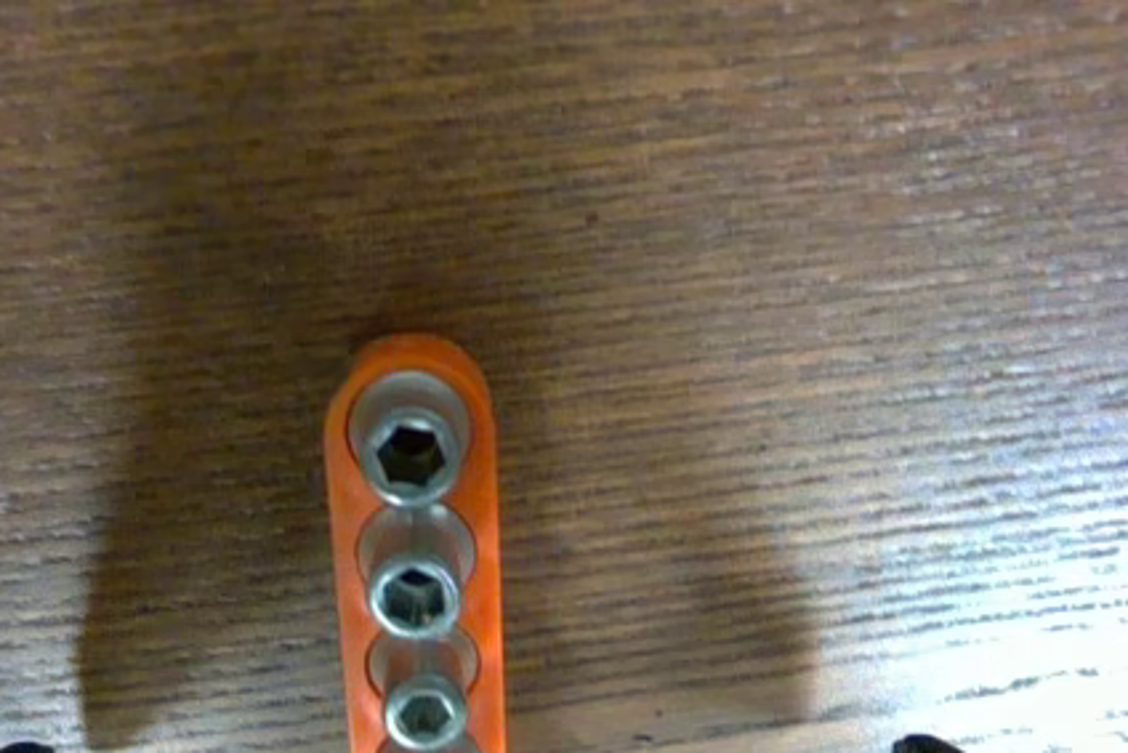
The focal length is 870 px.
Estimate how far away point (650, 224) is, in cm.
8.6
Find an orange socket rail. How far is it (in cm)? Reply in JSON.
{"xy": [437, 517], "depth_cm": 8.0}
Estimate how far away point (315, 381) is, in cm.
9.0
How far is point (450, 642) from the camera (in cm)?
8.5
